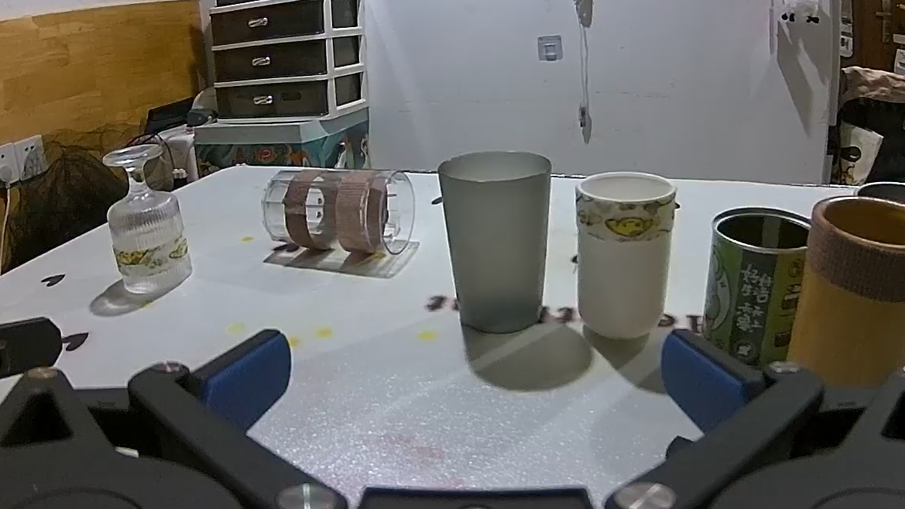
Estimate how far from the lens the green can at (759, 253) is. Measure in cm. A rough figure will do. 30
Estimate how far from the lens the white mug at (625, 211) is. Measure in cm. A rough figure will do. 33
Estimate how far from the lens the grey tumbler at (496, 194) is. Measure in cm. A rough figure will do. 36
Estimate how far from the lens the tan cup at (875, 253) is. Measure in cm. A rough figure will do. 20
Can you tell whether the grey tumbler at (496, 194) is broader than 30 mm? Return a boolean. True
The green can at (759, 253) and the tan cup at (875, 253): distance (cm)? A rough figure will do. 10
